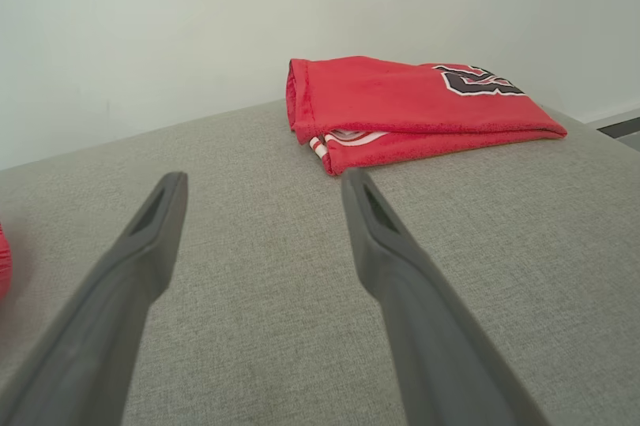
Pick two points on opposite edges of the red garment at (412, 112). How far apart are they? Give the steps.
True size ≈ 21.6 cm
Opposite edges: (288, 118), (538, 107)
Apparent size = √((538 − 288)² + (118 − 107)²) = 250 px
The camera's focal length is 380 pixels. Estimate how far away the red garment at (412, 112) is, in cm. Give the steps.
Distance = focal length × true size ÷ apparent size = 380 × 21.6 ÷ 250 = 32.8 cm
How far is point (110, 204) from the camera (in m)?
0.32
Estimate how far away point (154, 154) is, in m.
0.40
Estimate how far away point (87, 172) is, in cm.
39.2
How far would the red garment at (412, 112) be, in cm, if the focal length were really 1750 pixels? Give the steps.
Distance = focal length × true size ÷ apparent size = 1750 × 21.6 ÷ 250 = 151.2 cm
